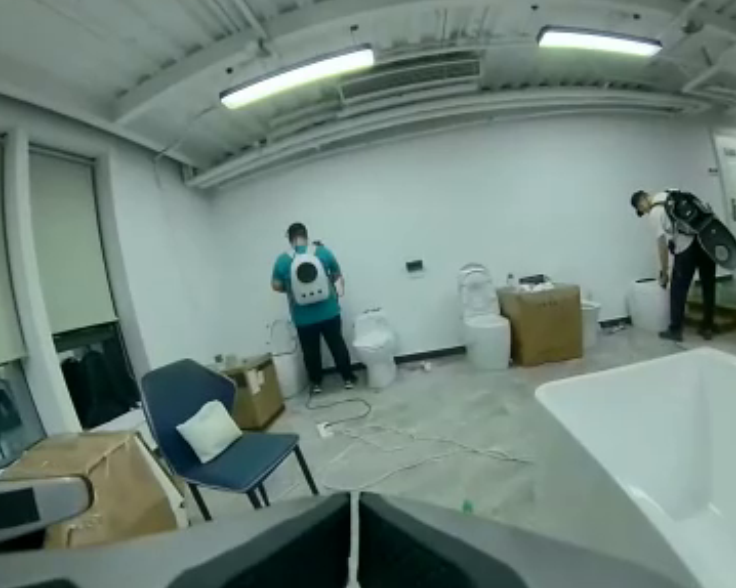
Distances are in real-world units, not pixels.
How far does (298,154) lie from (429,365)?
280.2cm

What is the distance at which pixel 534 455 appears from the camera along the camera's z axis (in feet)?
4.372

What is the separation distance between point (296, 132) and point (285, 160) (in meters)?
0.429

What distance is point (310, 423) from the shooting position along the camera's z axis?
2297 millimetres

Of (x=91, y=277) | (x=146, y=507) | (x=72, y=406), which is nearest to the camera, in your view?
(x=146, y=507)

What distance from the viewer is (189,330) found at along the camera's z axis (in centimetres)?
279.0

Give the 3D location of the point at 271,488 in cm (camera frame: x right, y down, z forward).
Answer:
(-53.4, 106.5, 145.1)

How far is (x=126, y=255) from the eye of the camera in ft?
7.277

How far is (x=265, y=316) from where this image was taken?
375.2cm

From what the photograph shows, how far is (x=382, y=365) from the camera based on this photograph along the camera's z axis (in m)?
2.901

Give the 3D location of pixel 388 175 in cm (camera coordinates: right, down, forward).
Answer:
(23.4, -134.6, 347.0)

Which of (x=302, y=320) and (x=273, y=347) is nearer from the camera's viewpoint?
(x=302, y=320)

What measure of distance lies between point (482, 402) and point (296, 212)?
287.1cm

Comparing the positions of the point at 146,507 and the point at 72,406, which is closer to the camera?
the point at 146,507

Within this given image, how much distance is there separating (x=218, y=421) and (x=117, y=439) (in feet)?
1.430

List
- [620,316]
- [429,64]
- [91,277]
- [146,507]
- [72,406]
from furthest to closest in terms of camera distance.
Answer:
1. [620,316]
2. [429,64]
3. [91,277]
4. [72,406]
5. [146,507]

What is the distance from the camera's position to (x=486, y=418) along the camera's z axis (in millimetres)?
1836

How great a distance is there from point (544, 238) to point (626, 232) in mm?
1103

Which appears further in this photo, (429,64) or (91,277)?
(429,64)

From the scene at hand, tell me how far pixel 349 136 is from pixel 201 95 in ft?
5.310

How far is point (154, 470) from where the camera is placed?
2.701ft

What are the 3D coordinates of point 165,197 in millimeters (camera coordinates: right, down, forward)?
(-2072, -1059, 2854)

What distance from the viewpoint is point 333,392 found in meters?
2.960
